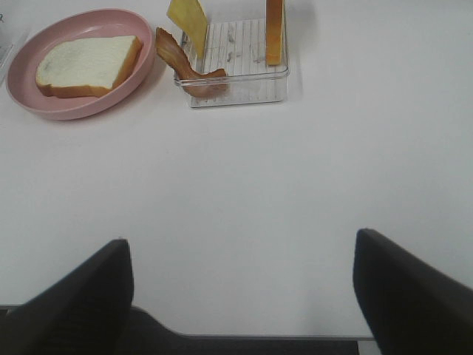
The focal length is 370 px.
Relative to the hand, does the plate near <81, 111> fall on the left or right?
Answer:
Left
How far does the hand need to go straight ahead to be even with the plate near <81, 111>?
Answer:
13.7 inches
